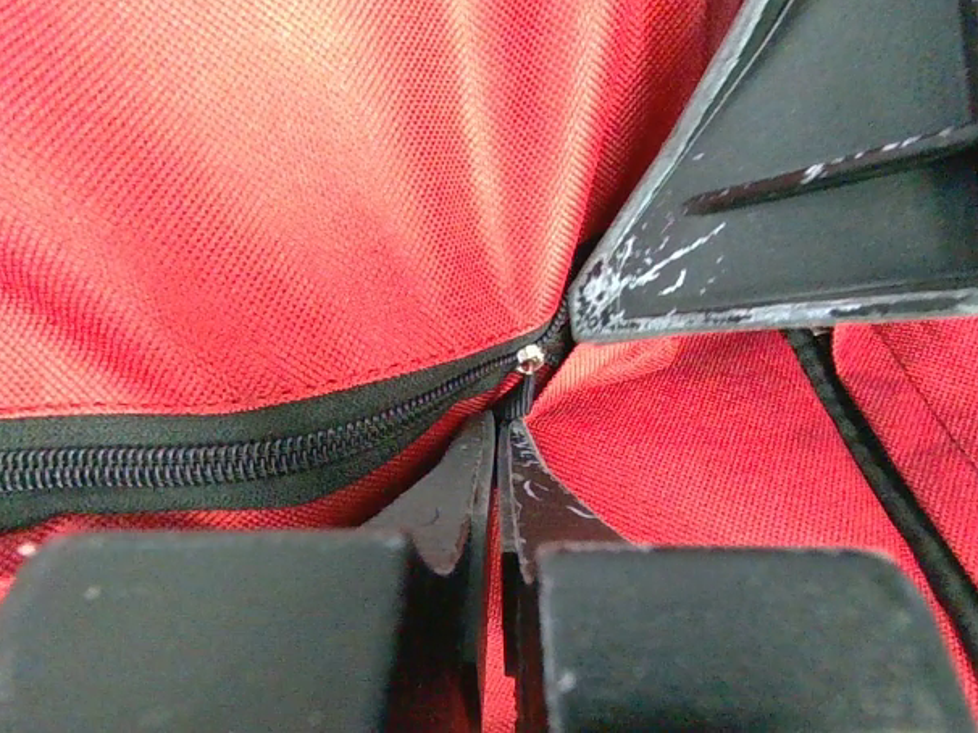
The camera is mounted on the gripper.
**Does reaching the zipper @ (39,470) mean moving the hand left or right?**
left

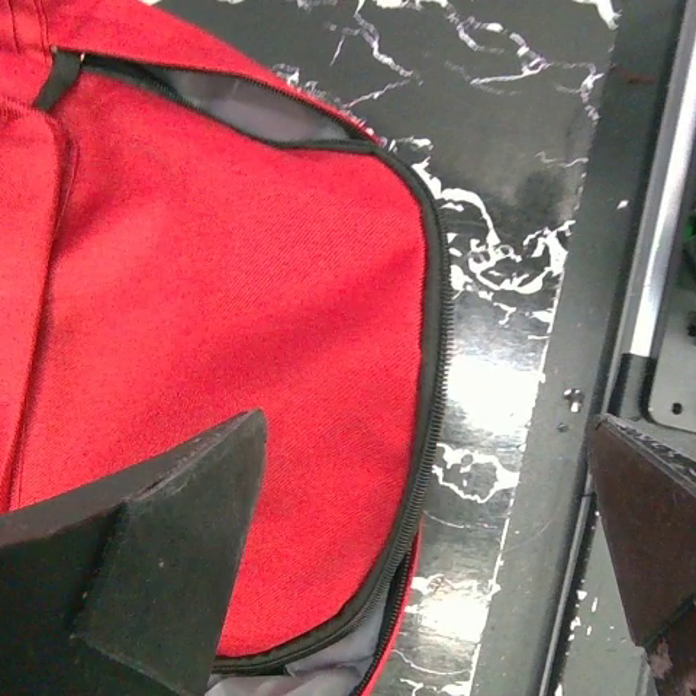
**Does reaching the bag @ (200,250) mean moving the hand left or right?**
left

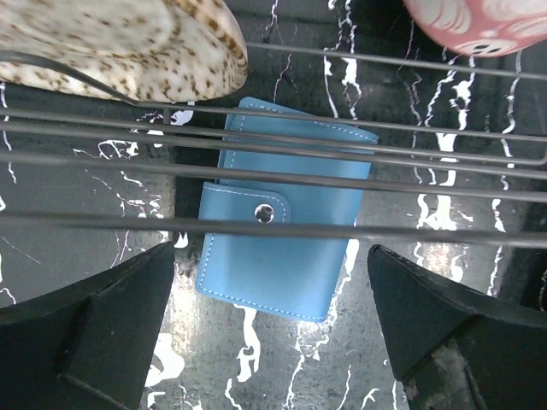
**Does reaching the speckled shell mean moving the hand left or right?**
left

